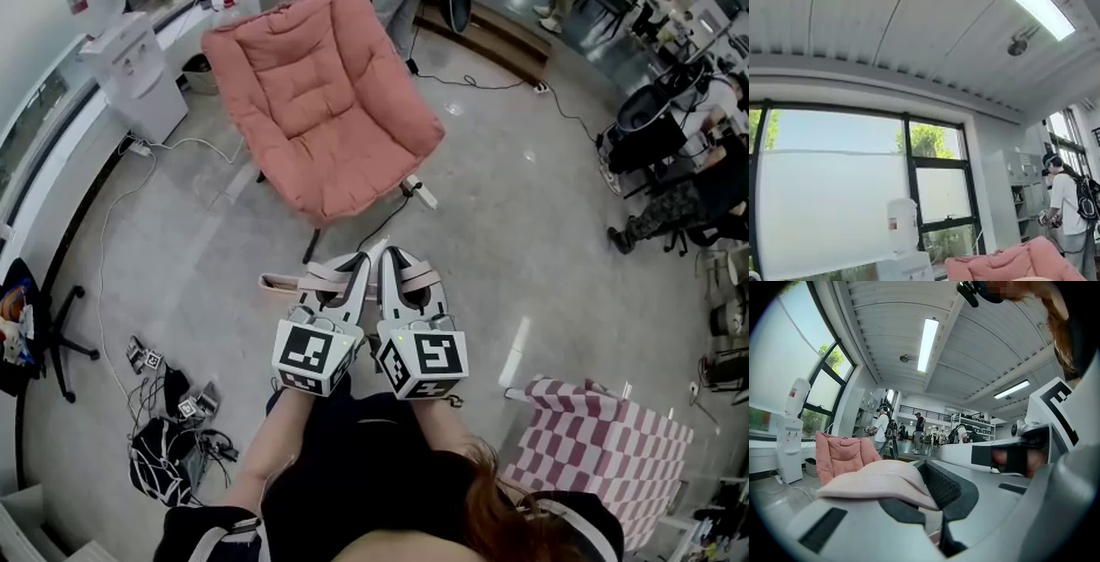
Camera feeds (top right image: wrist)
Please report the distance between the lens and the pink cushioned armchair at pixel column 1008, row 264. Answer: 78.8 centimetres.
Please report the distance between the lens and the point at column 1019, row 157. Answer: 232.7 centimetres.
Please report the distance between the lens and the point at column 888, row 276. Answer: 183.1 centimetres.
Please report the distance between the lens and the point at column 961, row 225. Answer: 235.6 centimetres.
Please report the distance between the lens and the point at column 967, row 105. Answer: 286.4 centimetres.
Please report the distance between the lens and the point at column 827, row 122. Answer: 237.9 centimetres.
